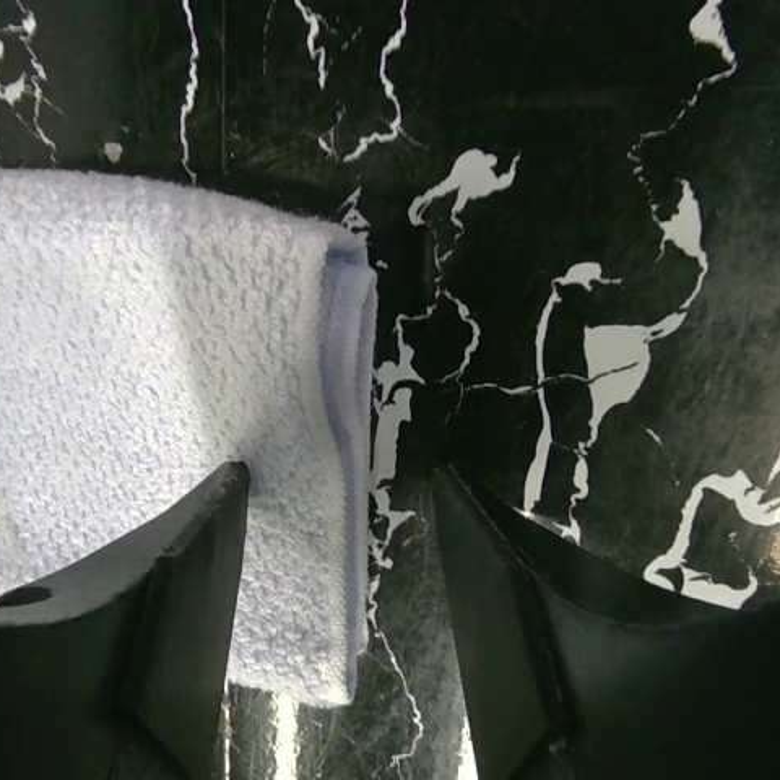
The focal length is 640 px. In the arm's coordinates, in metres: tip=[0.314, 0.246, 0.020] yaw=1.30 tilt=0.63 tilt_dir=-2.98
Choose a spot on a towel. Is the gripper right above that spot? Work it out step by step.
Towel: pixel (54, 345)
Where the gripper would land: (340, 479)
Offset right in the image ~ -0.067 m
Offset up in the image ~ 0.030 m
Image right, in the arm's axes = (cos(yaw), sin(yaw)) = (cos(1.30), sin(1.30)) = (0.267, 0.964)
Image up, in the arm's axes = (-sin(yaw), cos(yaw)) = (-0.964, 0.267)
Move = offset right * image right + offset up * image up = -0.067 * (0.267, 0.964) + 0.030 * (-0.964, 0.267) = (-0.047, -0.057) m
New position = tip + move = (0.314, 0.246) + (-0.047, -0.057) = (0.267, 0.189) m
Distance to move = sqrt((-0.047)**2 + (-0.057)**2) = 0.074 m
Lined up (within 0.02 m)? 0.074 >= 0.02, so no
